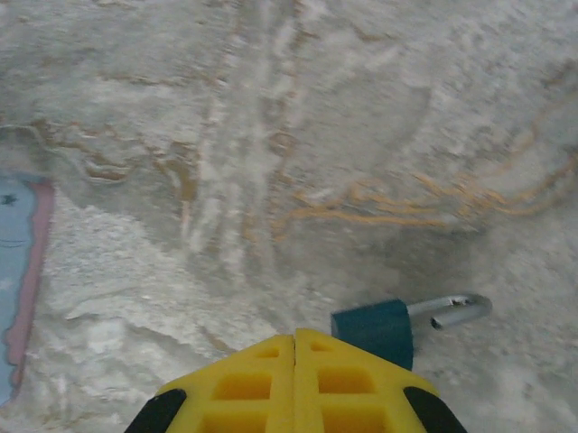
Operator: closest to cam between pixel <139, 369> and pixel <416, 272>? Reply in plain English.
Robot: Pixel <416, 272> is nearer.
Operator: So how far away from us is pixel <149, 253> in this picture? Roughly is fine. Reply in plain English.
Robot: Its depth is about 16 cm.
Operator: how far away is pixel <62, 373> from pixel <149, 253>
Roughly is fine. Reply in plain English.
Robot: roughly 8 cm
